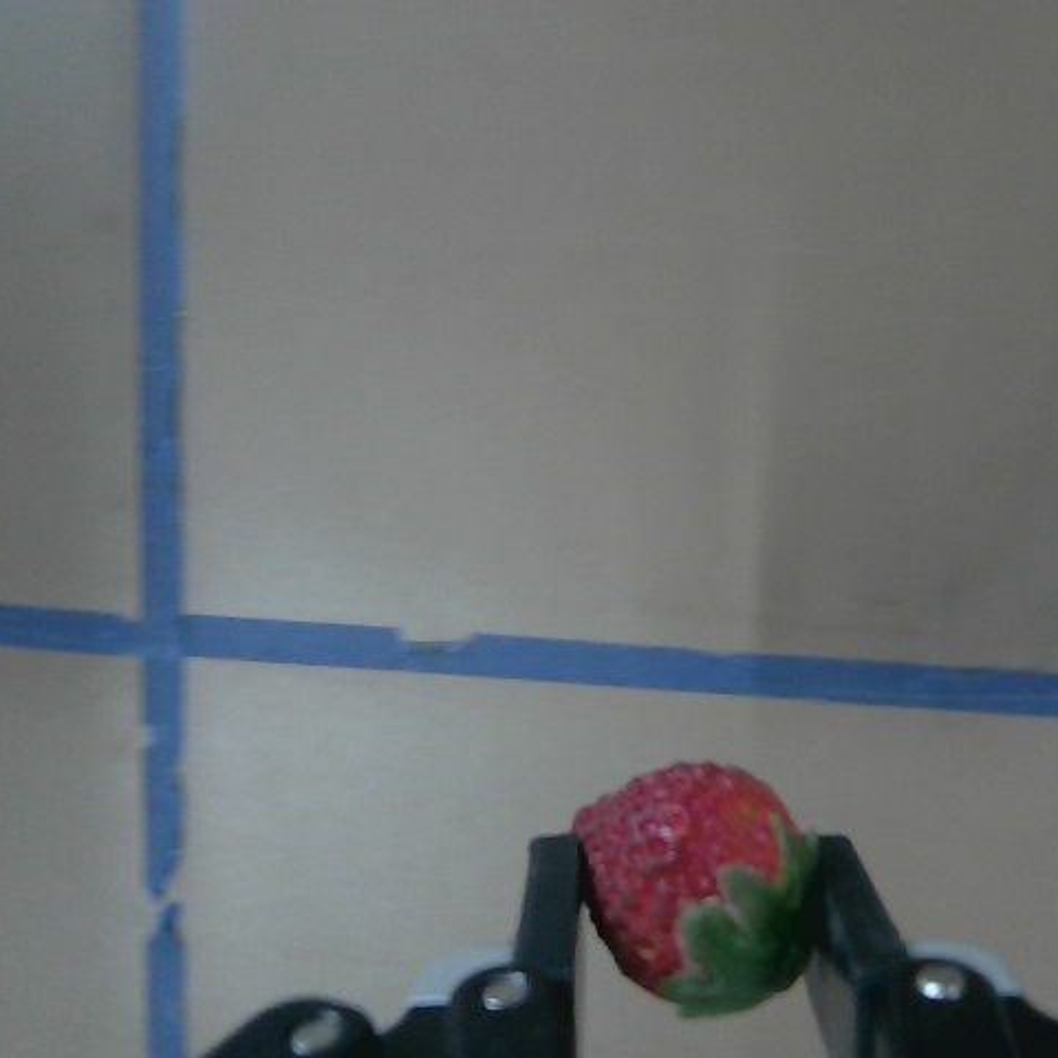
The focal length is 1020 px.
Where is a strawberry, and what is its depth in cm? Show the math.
Position in the image: (702, 860)
Opposite edges: (680, 763), (729, 1009)
Size in the image = √((729 − 680)² + (1009 − 763)²) = 251 px
True size ≈ 3.3 cm
Depth = focal length × true size / size in the image = 1020 × 3.3 / 251 = 13.4 cm
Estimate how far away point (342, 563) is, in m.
0.229
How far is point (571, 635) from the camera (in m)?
0.228
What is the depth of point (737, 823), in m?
0.138
